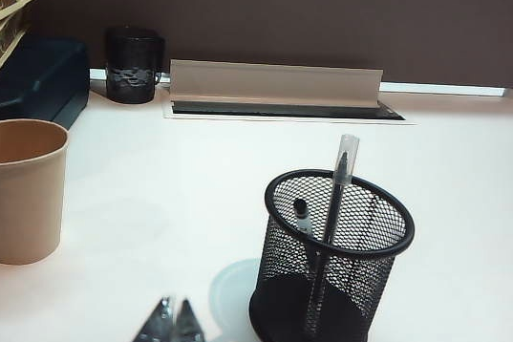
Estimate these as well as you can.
Input: If the camera pans left, will the plain beige cup drift toward the middle of the frame?
Output: Yes.
Input: In standard image coordinates, is the x value of the plain beige cup greater than half the image width?
Output: No.
